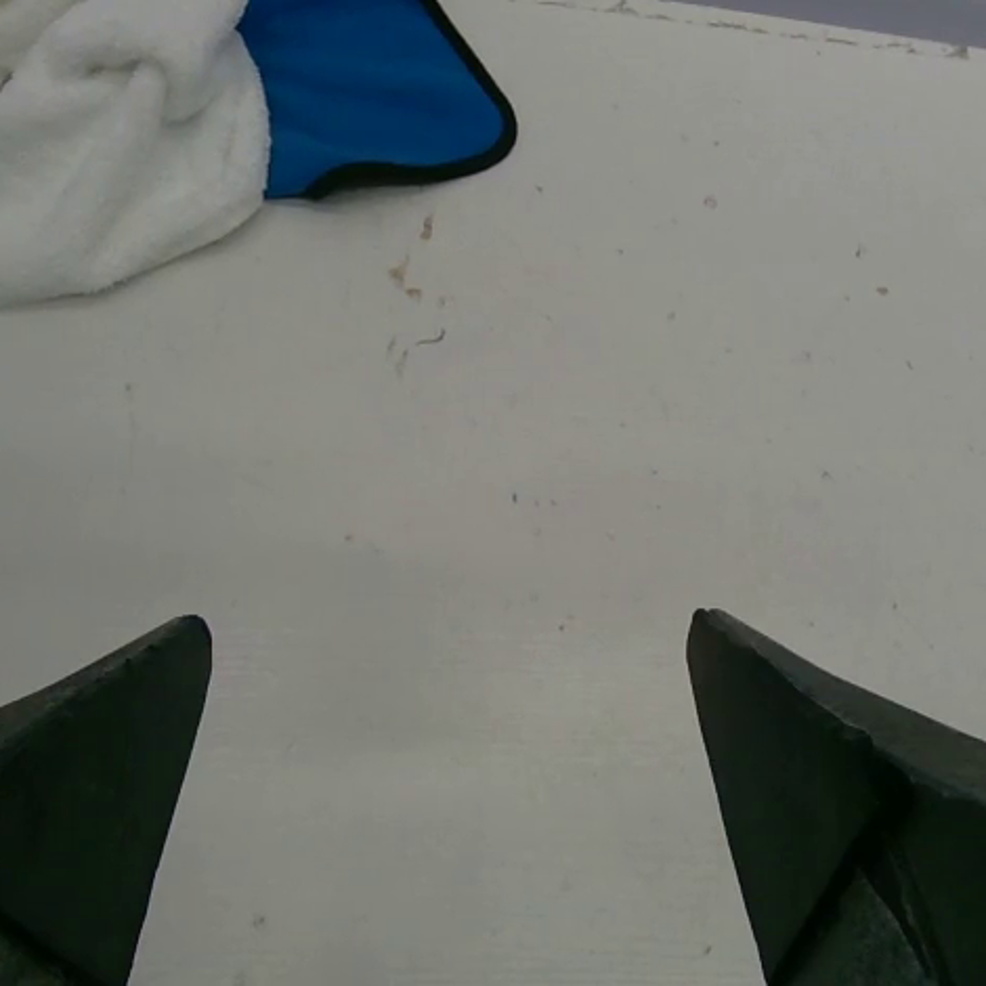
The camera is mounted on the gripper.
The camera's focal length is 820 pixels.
Please say which way the white towel at (x=28, y=137) must be moved horizontally for it to be centred in this photo.
right

Considering only straight-line distance, is the blue towel at (x=382, y=99) more than 90 centimeters from the gripper's fingertips? Yes or no?
No.

Does moving the gripper forward 20 centimeters result in the fingertips stopping short of the white towel at (x=28, y=137)? Yes or no?
Yes.

